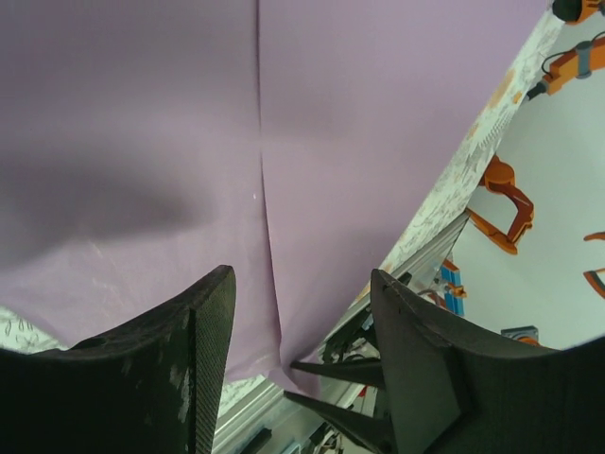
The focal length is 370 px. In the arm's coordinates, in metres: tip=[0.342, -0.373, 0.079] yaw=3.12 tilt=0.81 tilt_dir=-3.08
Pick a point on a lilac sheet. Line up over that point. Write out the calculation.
Lilac sheet: at (354, 56)
Where the gripper would land: (207, 200)
Gap right in the image: about 0.095 m
Gap up in the image: about 0.044 m
Image right, in the arm's axes = (cos(yaw), sin(yaw)) = (cos(3.12), sin(3.12)) = (-1.000, 0.022)
Image up, in the arm's axes = (-sin(yaw), cos(yaw)) = (-0.022, -1.000)
Move = gap right * image right + gap up * image up = 0.095 * (-1.000, 0.022) + 0.044 * (-0.022, -1.000) = (-0.096, -0.042) m
Goal = tip + move = (0.342, -0.373) + (-0.096, -0.042) = (0.246, -0.415) m
Distance to move = sqrt((-0.096)^2 + (-0.042)^2) = 0.105 m
Lined up before the move (within 0.02 m)? 0.105 >= 0.02, so no
